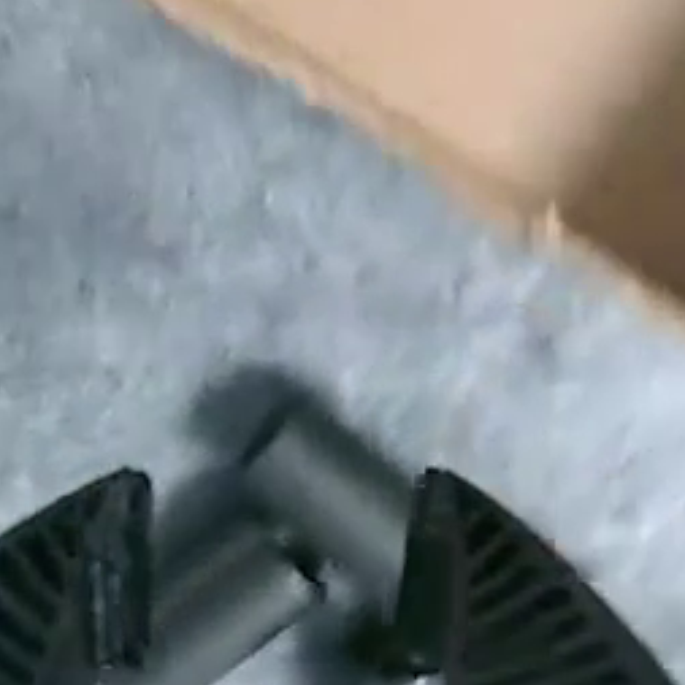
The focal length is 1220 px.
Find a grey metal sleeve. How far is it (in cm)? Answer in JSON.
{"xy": [236, 591], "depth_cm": 17.2}
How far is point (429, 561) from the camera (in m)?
0.106
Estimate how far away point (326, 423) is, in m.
0.172
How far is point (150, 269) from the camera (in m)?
0.181
